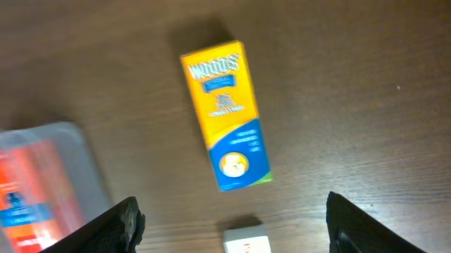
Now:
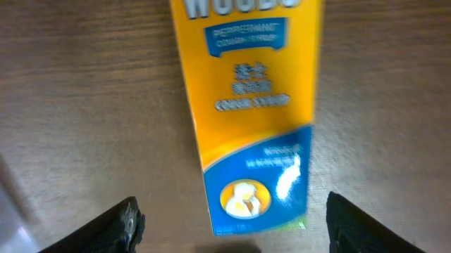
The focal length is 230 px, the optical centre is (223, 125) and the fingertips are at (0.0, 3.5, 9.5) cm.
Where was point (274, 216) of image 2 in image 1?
[253, 173]
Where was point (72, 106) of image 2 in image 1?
[140, 125]
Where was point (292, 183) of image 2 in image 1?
[257, 151]
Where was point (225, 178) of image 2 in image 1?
[221, 153]
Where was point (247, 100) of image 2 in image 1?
[224, 110]
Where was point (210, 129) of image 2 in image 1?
[209, 126]
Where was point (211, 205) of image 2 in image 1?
[215, 170]
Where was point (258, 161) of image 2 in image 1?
[236, 141]
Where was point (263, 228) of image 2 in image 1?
[248, 182]
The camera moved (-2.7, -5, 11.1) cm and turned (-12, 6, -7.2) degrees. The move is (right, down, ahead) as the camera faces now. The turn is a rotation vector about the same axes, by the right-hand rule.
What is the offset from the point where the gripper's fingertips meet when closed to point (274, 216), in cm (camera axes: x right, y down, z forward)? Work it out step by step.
Match in image 1: (253, 173)
Lens distortion: small
Without the rotation = (253, 173) rotated by (12, -6, 7.2) degrees = (225, 126)
Disparity in y = 126 - 216 = -90 px
Pixels from centre = 126 - 125 = 1 px
Depth = (focal length * move down - pixels from centre * move ahead) / disparity = (230 * (-5) - 1 * 11.1) / (-90) = (-1150 - 11.1) / (-90) = -1161.1 / (-90) = 12.9 cm
Right of the camera = (x - centre x) * depth / focal length = (274 - 223) * 12.9 / 230 = 2.9 cm
Down from the camera = (y - centre y) * depth / focal length = (216 - 125) * 12.9 / 230 = 5.1 cm
Offset = (right, down, depth) - fingertips = (2.9, 5.1, 12.9) - (0.0, 3.5, 9.5) = (2.9, 1.6, 3.4) cm
Between the fingers? no
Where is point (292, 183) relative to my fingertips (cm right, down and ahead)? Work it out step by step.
Match in image 1: (257, 151)
Lens distortion: small
Without the rotation = (257, 151) rotated by (12, -6, 7.2) degrees = (232, 105)
Disparity in y = 105 - 183 = -78 px
Pixels from centre = 105 - 125 = -20 px
Depth = (focal length * move down - pixels from centre * move ahead) / disparity = (230 * (-5) - (-20) * 11.1) / (-78) = (-1150 - (-222)) / (-78) = -928 / (-78) = 11.9 cm
Right of the camera = (x - centre x) * depth / focal length = (292 - 223) * 11.9 / 230 = 3.6 cm
Down from the camera = (y - centre y) * depth / focal length = (183 - 125) * 11.9 / 230 = 3.0 cm
Offset = (right, down, depth) - fingertips = (3.6, 3.0, 11.9) - (0.0, 3.5, 9.5) = (3.6, -0.5, 2.4) cm
Between the fingers? no
